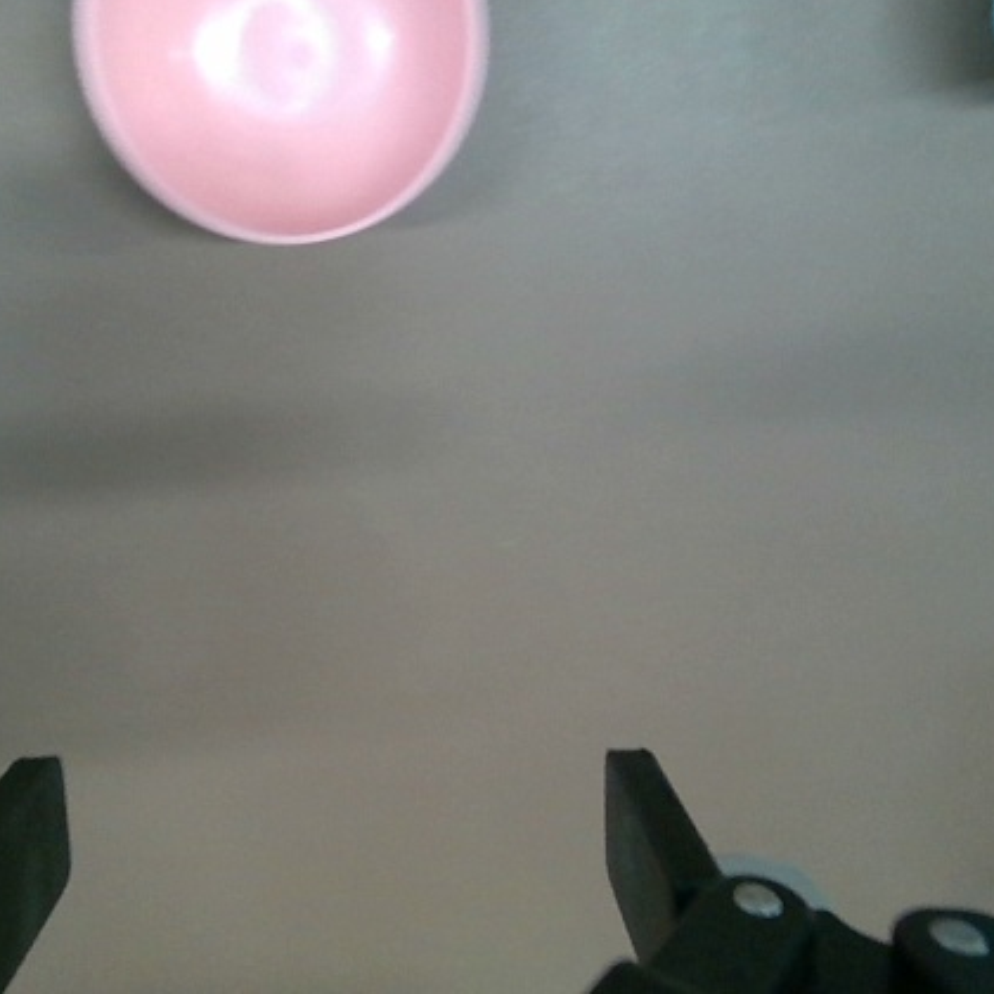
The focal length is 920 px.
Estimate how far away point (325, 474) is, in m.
0.41
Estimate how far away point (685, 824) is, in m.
0.12
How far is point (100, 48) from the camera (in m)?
0.30
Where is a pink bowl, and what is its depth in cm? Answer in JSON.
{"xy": [282, 46], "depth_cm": 34.4}
